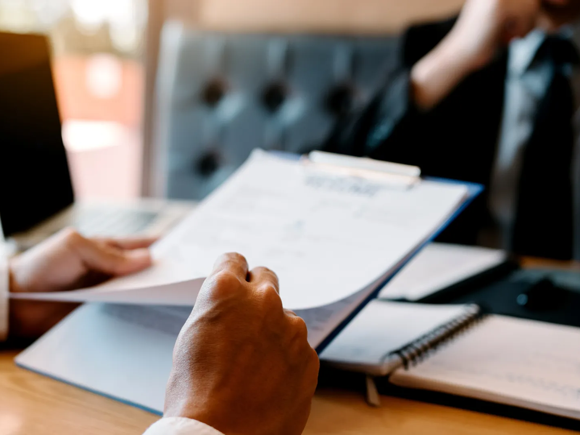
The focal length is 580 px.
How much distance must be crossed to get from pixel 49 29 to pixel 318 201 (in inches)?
94.0

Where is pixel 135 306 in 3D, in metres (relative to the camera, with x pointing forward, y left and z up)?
(0.52, 0.14, -0.08)

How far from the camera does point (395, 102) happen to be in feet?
3.98

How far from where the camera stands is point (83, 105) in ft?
13.6

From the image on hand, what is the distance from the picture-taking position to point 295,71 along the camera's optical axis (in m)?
1.47

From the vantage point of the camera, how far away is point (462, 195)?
53cm

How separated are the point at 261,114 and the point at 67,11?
5.13ft

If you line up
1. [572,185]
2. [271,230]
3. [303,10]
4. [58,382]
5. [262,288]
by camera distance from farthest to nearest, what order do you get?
1. [303,10]
2. [572,185]
3. [271,230]
4. [58,382]
5. [262,288]

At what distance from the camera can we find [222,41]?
1516 mm

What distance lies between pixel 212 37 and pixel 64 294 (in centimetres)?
119

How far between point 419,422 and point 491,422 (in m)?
0.05

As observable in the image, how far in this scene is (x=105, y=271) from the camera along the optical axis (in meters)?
0.54

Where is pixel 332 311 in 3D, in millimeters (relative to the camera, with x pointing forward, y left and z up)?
(440, -32, -72)

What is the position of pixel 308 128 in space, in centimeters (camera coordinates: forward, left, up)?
(150, -5, 23)

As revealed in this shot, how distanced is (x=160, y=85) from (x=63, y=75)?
88.6 inches

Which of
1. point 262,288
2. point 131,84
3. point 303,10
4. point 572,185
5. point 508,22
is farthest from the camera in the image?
point 131,84

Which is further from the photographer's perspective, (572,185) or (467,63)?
(572,185)

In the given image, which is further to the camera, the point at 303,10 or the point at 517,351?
the point at 303,10

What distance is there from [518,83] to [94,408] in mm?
1351

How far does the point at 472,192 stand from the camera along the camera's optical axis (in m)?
0.53

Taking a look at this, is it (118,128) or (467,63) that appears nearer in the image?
(467,63)

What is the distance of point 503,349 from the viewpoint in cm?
52

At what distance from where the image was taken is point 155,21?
186cm
